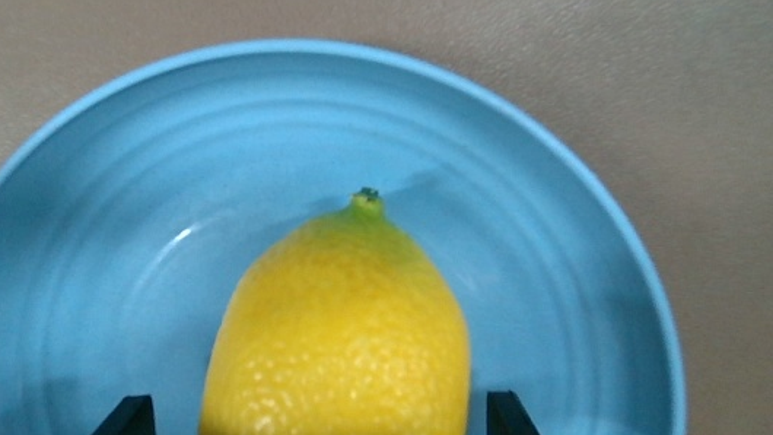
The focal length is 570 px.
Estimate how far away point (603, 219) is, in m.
0.135
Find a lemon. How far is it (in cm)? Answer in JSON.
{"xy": [334, 378], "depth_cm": 10.5}
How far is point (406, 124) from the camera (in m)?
0.143
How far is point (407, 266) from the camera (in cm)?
12.0
